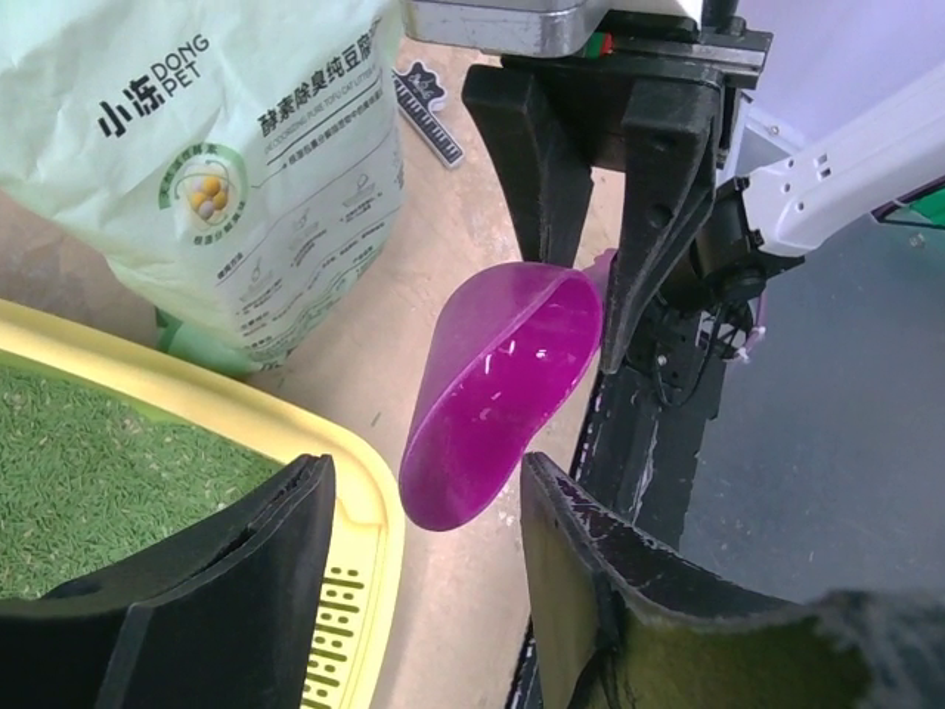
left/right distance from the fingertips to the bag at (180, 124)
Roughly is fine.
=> 11 cm to the left
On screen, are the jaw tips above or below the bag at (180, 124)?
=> below
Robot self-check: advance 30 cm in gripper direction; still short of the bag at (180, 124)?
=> nope
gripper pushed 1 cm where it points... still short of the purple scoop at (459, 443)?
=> yep
